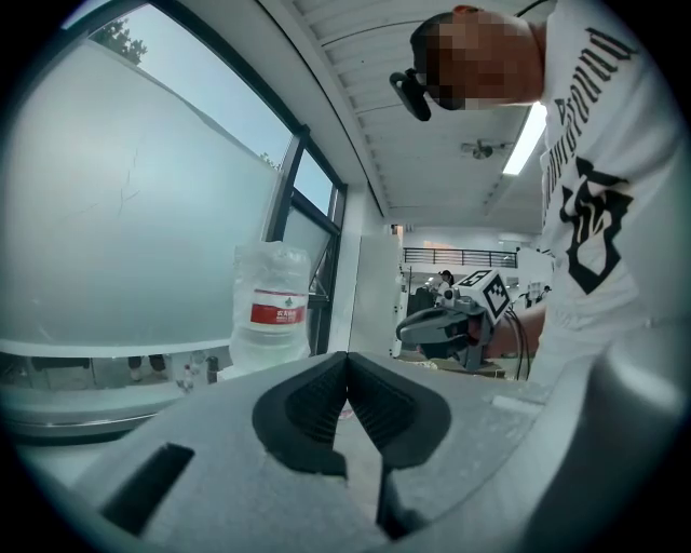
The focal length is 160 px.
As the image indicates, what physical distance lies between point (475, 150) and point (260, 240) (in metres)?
2.007

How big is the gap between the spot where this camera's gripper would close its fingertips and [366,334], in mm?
1667

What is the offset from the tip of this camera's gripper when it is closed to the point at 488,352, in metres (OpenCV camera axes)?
(0.227, 0.075, 0.093)

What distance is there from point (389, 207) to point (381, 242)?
1671mm

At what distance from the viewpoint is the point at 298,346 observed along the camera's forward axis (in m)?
0.543

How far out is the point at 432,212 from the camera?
9.314ft

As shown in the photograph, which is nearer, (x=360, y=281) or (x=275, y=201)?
(x=275, y=201)

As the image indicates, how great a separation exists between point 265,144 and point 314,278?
1.422 m

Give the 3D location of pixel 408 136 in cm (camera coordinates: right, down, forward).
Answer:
(70.2, -154.5, 143.4)

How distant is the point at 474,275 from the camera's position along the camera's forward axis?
25.0cm

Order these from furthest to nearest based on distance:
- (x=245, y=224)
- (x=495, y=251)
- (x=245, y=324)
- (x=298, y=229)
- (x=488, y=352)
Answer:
(x=495, y=251) > (x=298, y=229) > (x=245, y=224) > (x=245, y=324) > (x=488, y=352)

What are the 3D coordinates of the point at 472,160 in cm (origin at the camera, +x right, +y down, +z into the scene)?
(159.6, -144.5, 149.6)

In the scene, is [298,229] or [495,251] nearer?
[298,229]

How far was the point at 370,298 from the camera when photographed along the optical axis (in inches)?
67.23

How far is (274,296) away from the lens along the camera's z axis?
0.475 m

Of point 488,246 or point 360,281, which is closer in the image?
point 360,281

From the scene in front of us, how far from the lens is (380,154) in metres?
1.794

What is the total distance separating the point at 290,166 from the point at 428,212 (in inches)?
106.77

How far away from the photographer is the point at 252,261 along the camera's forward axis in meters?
0.465

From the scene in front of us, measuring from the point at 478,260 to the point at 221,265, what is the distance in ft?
29.283

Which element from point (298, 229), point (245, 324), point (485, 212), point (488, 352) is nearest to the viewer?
point (488, 352)

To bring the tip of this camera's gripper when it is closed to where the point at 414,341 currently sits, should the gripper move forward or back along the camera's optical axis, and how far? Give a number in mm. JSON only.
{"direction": "forward", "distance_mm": 119}

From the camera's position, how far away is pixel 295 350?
1.729 feet

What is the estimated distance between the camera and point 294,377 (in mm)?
69

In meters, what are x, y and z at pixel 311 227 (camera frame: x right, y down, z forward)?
(-0.351, -0.486, 1.616)

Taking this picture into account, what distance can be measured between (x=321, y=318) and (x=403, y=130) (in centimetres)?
232.6

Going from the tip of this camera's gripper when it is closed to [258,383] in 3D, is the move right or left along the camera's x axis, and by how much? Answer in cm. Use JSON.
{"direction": "left", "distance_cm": 4.7}
